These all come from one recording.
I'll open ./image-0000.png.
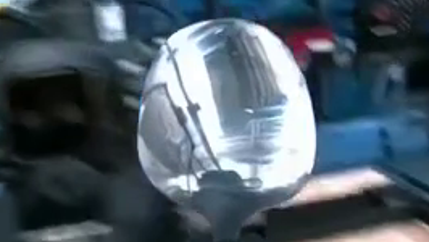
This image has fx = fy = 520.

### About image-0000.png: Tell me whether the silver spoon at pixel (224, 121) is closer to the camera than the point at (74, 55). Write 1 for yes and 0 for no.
1

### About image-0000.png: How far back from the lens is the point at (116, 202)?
20.5 cm

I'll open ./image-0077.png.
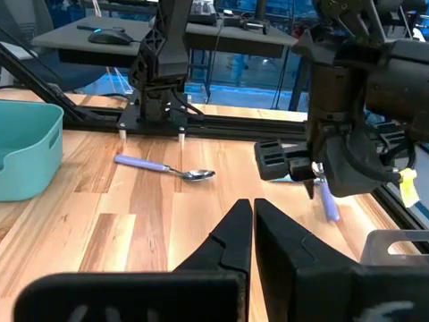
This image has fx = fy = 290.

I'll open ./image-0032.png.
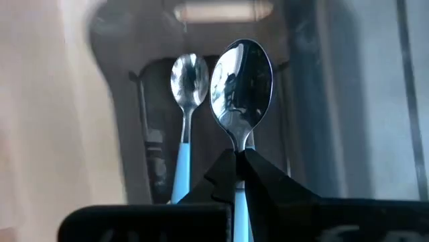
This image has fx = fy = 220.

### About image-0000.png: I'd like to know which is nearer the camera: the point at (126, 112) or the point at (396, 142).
the point at (126, 112)

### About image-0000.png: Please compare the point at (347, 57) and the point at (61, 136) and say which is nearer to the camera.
the point at (61, 136)

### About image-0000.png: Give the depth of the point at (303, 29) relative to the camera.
265.4 cm

